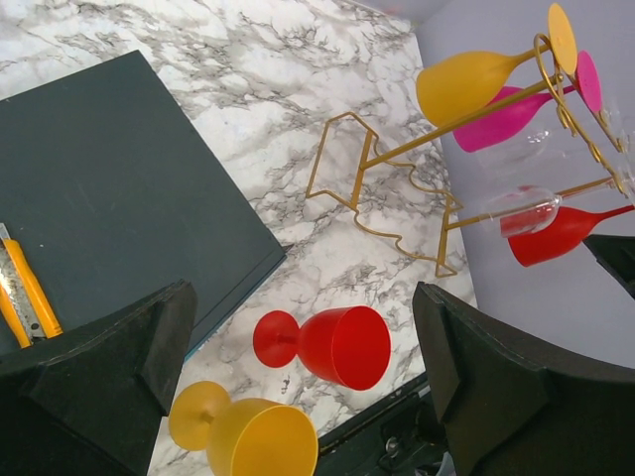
[request] I need the approach-axis distance from the fingertips to the orange utility knife at 25,307.
[reply] 7.9 cm
[request] Gripper needs to go left or right to reach the orange utility knife at 25,307?
[reply] Left
